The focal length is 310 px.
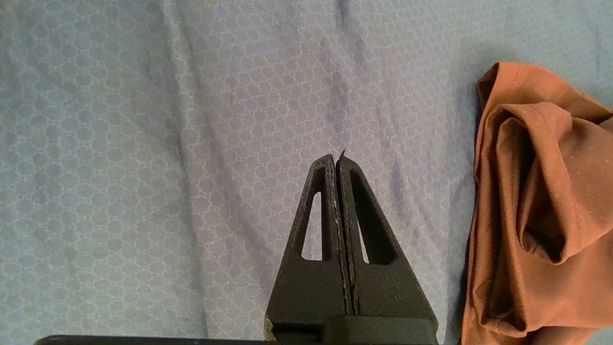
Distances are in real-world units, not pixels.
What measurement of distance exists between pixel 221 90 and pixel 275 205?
0.231 feet

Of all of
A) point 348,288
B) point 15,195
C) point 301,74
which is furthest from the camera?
point 301,74

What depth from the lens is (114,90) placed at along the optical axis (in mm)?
152

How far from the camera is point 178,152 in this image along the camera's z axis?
0.536 feet

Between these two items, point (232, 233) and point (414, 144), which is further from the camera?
point (414, 144)

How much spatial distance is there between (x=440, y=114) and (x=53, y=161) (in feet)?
0.831

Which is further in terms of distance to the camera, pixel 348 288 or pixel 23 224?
pixel 23 224

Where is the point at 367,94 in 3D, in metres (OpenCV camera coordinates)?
(0.043, -0.058, 0.219)

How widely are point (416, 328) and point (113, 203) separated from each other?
149mm

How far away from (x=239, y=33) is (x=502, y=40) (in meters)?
0.243

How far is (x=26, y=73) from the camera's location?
0.142m

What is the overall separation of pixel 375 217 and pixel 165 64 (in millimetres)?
133

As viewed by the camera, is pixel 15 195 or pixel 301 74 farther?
pixel 301 74

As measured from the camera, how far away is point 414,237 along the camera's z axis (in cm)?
22.8

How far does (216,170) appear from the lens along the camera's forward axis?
165 millimetres

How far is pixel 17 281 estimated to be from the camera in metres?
0.143

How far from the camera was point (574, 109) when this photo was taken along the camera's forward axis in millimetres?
270

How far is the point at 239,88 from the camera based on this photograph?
0.176m

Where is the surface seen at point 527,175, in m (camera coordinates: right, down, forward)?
(0.168, 0.000, 0.234)

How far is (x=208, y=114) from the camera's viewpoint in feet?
0.548

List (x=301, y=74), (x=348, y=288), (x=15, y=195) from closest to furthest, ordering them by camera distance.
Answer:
(x=348, y=288) < (x=15, y=195) < (x=301, y=74)

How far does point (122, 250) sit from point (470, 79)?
0.284 m

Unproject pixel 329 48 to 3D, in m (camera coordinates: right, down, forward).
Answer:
(0.015, -0.084, 0.205)
